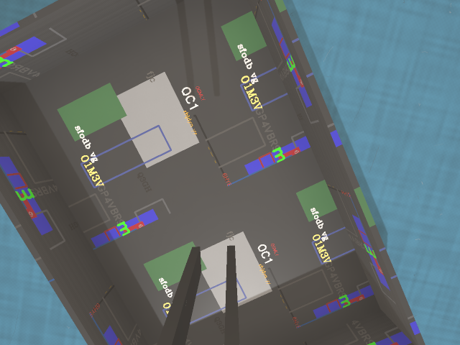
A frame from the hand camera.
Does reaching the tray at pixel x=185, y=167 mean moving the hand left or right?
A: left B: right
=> A: left
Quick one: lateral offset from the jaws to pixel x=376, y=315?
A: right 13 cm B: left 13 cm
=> A: right 13 cm
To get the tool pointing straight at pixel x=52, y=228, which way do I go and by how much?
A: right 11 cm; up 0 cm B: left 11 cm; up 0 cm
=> B: left 11 cm; up 0 cm
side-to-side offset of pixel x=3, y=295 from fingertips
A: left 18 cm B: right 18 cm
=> A: left 18 cm
